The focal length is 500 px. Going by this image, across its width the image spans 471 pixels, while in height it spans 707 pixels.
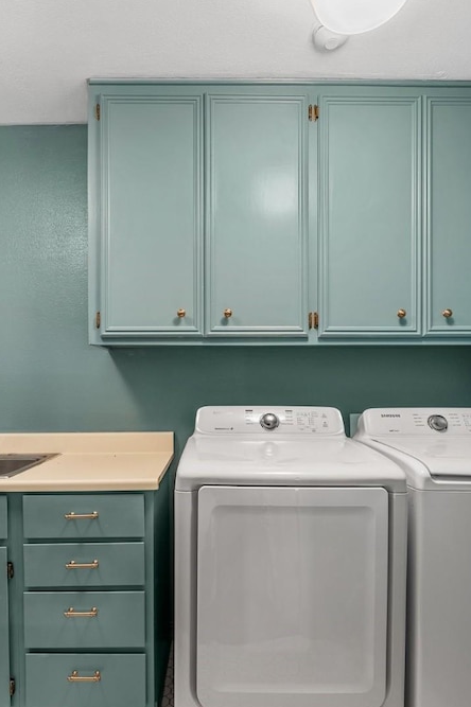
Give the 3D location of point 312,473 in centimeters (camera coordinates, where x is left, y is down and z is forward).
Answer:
(-23, 36, 148)

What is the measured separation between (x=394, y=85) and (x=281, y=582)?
1948 mm

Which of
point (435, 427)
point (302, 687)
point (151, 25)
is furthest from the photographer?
point (435, 427)

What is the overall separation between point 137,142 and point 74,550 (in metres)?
1.58

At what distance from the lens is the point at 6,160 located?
2381mm

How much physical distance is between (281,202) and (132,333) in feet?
2.62

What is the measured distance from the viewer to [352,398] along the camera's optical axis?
2.39 meters

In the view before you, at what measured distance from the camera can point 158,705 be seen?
1760 millimetres

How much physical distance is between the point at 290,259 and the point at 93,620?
154 cm

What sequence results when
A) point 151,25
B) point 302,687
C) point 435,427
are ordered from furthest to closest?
point 435,427 → point 151,25 → point 302,687

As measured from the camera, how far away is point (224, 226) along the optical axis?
6.80 feet

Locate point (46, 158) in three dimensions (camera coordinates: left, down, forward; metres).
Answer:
(0.89, -0.91, 2.40)

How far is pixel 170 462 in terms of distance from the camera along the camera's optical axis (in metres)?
2.15

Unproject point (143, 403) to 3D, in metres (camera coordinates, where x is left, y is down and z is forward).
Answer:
(0.44, 0.24, 2.36)

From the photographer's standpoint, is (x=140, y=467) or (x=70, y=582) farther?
(x=140, y=467)

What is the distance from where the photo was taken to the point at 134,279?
2041 mm

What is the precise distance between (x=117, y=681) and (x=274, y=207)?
6.08ft

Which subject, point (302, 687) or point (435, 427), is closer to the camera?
point (302, 687)

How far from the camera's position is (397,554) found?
1.49 meters

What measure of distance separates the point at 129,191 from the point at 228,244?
0.45 m

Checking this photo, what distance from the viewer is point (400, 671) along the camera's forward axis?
4.80ft

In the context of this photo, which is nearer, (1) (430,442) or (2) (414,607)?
(2) (414,607)

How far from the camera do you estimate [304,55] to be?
1.97 metres
